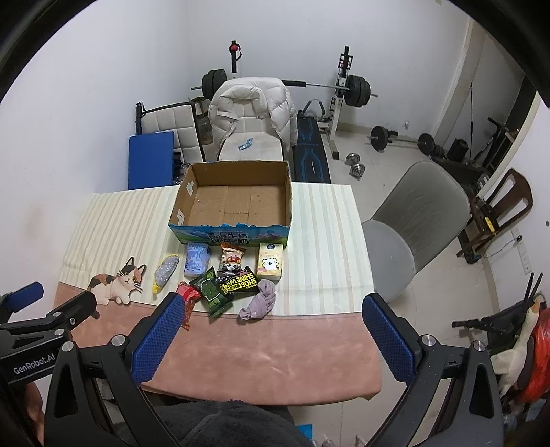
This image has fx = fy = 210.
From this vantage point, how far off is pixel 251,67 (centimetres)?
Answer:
163cm
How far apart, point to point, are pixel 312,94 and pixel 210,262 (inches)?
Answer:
83in
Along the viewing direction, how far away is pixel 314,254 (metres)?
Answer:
0.64m
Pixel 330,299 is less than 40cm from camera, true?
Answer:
no
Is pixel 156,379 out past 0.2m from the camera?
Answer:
yes
